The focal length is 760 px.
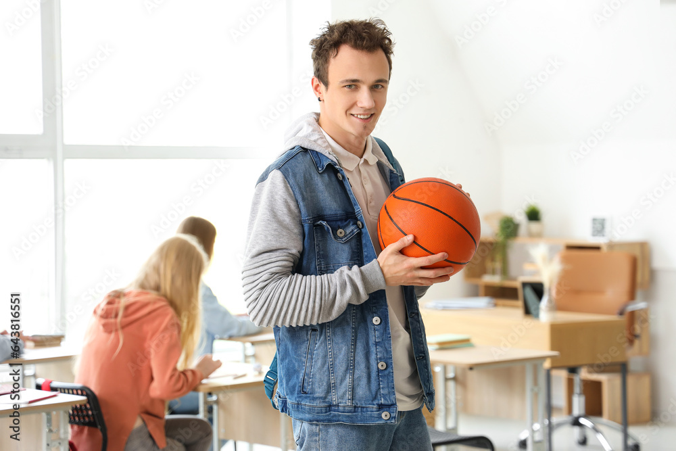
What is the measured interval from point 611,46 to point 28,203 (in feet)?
13.8

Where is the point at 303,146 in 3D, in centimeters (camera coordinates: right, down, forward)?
(-8, -18, 169)

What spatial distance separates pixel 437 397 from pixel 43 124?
3212mm

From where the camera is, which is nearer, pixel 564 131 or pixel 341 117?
pixel 341 117

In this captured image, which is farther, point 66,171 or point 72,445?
point 66,171

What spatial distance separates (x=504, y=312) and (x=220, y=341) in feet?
7.27

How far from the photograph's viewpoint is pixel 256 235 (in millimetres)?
1607

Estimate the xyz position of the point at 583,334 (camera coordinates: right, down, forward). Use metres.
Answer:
(1.46, 0.65, 4.53)

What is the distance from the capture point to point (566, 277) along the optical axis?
17.9ft

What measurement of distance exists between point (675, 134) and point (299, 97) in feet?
9.42

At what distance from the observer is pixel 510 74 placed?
20.5ft

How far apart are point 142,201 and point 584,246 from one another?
3.37 metres

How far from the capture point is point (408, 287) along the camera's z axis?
69.8 inches

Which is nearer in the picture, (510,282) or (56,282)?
(56,282)

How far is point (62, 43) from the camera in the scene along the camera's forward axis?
203 inches

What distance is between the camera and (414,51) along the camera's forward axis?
628 cm

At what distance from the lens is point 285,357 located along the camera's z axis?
5.47ft

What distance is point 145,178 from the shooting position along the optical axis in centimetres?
560

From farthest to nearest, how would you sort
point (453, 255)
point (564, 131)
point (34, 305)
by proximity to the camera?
1. point (564, 131)
2. point (34, 305)
3. point (453, 255)

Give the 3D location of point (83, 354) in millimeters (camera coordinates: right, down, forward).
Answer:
(-988, 501, 2943)

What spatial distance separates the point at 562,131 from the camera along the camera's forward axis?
620 centimetres

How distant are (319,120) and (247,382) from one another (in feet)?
5.95

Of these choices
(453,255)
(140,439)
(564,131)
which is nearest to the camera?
(453,255)
